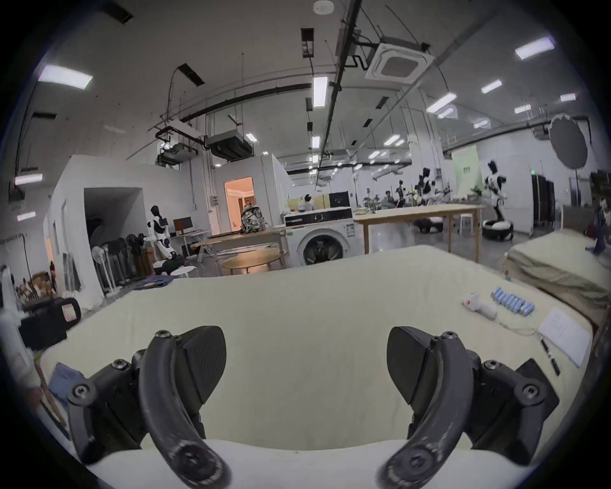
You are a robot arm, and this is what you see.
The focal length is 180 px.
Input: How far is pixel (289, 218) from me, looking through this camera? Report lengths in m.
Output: 1.52 metres
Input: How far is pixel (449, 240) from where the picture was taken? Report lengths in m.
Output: 2.17 metres
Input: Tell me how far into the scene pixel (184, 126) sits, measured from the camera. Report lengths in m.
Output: 3.08 metres
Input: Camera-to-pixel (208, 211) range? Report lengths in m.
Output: 5.69 metres
